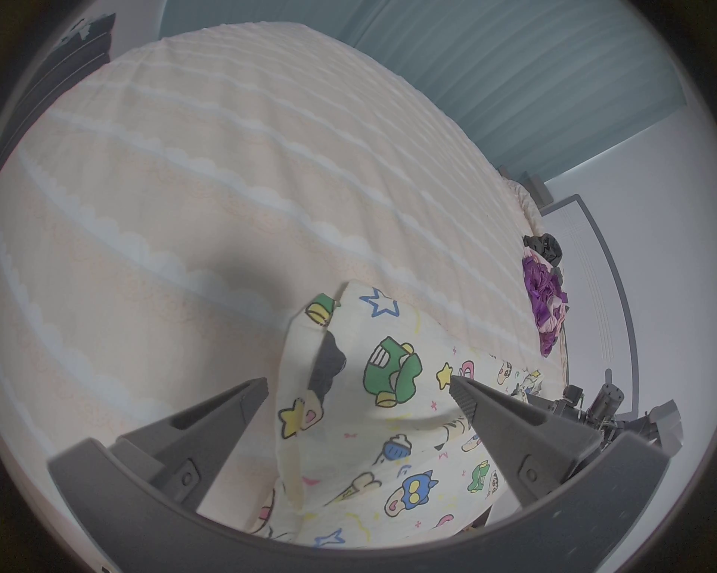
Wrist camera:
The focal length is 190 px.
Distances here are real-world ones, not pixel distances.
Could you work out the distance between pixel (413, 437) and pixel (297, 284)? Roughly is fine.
approx. 12 cm

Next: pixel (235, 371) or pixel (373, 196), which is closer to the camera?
pixel (235, 371)

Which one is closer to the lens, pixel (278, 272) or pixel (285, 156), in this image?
pixel (278, 272)

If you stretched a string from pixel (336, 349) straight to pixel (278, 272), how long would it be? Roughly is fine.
approx. 6 cm

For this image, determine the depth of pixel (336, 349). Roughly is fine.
approx. 11 cm

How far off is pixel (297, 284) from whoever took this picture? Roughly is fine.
approx. 12 cm

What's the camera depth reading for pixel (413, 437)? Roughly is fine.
approx. 10 cm

